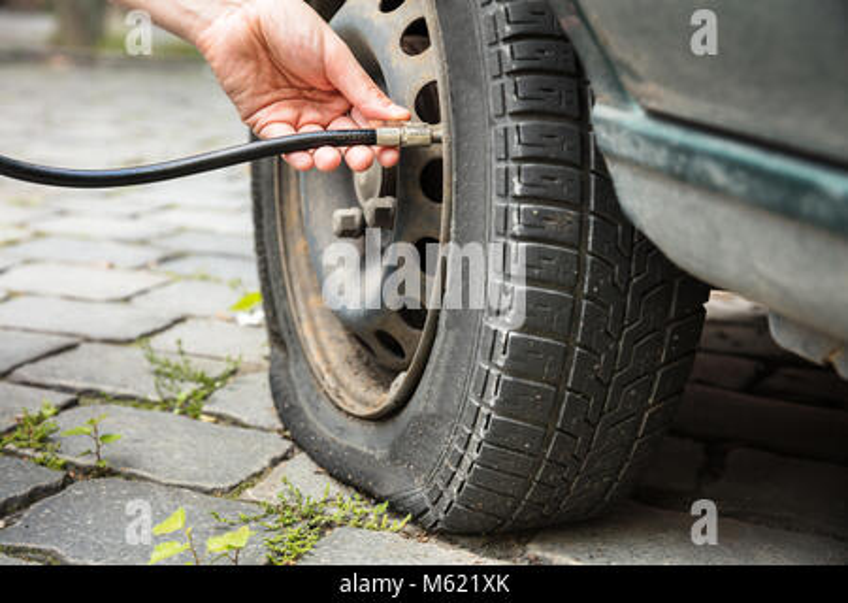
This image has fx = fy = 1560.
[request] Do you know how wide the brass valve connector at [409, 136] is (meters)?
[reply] ~0.015 meters.
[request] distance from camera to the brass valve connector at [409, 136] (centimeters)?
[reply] ~111.7 centimeters.
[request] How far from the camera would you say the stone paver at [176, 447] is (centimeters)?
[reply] ~125.0 centimeters.
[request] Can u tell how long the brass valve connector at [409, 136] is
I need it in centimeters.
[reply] ~4.6 centimeters.
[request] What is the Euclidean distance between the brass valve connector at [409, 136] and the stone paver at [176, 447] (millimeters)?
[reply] ~330 millimeters.
